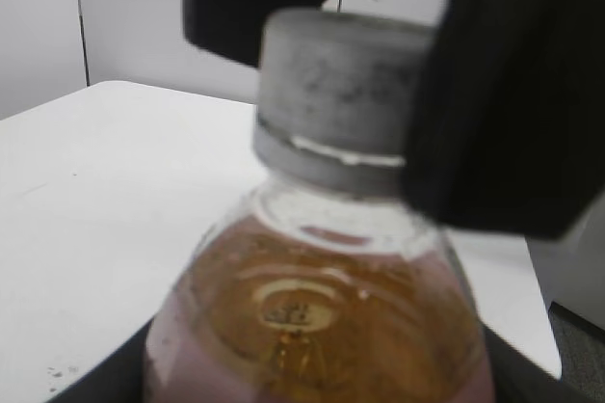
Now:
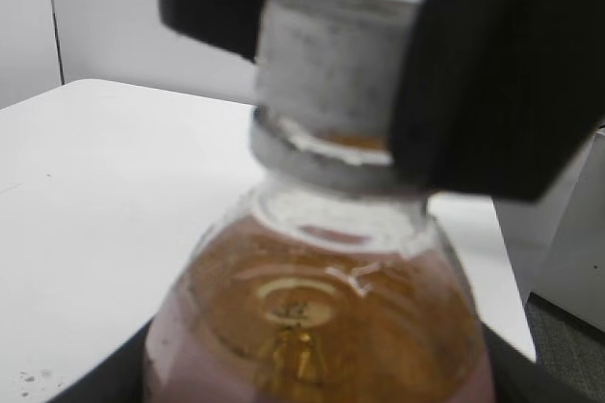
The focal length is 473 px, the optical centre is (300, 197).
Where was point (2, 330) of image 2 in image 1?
[30, 326]
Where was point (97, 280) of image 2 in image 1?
[122, 278]
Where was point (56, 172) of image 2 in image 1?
[82, 171]
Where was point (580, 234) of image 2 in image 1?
[604, 243]
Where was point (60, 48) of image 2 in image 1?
[86, 50]
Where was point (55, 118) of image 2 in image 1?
[81, 118]
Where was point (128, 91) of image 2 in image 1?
[152, 92]
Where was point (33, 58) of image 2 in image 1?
[60, 59]
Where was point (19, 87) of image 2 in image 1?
[46, 87]
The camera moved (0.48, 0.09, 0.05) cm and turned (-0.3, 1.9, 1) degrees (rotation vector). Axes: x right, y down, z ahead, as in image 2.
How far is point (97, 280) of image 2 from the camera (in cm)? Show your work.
Same point in image 1: (122, 278)
Lens distortion: small
With the camera's turn undone = (122, 278) rotated by (0.3, -1.9, -1) degrees = (105, 280)
Parallax in x = 105 - 97 = 8 px, too small to triangulate
Depth: about 31.2 cm
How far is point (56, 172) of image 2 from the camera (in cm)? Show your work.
Same point in image 1: (82, 171)
Lens distortion: small
With the camera's turn undone = (82, 171) rotated by (0.3, -1.9, -1) degrees = (62, 172)
Parallax in x = 62 - 56 = 6 px, too small to triangulate
Depth: about 43.7 cm
